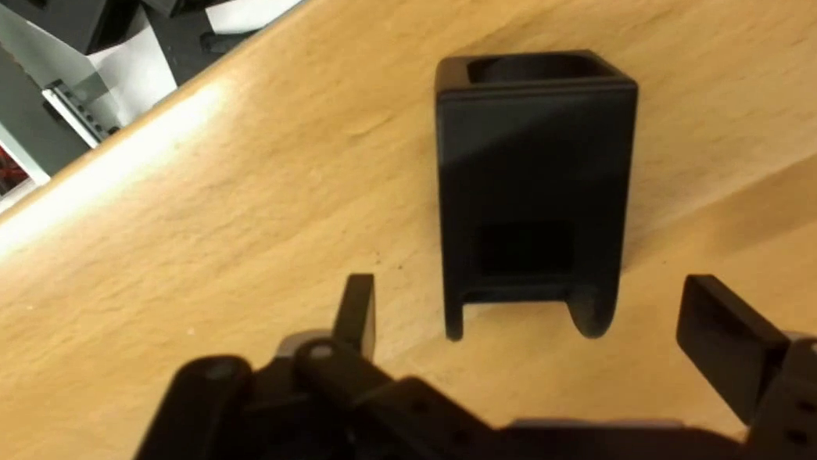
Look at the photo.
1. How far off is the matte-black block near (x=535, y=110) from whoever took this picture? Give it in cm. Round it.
Depth: 13 centimeters.
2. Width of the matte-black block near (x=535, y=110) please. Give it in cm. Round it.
Somewhere near 4 centimeters.
